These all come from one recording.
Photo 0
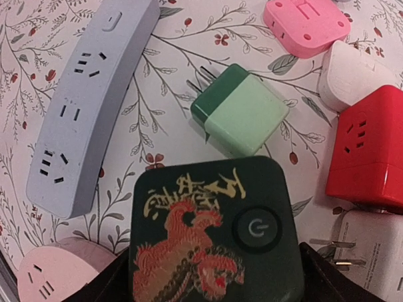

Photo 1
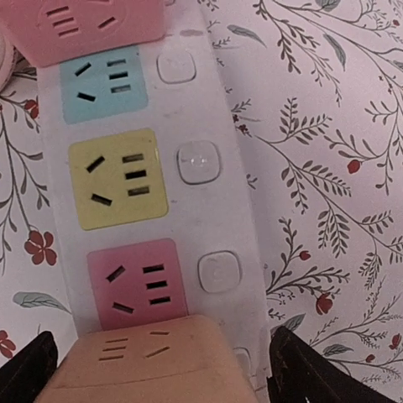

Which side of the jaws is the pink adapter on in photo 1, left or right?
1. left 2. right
1
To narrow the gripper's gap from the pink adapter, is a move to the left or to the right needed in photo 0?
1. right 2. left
1
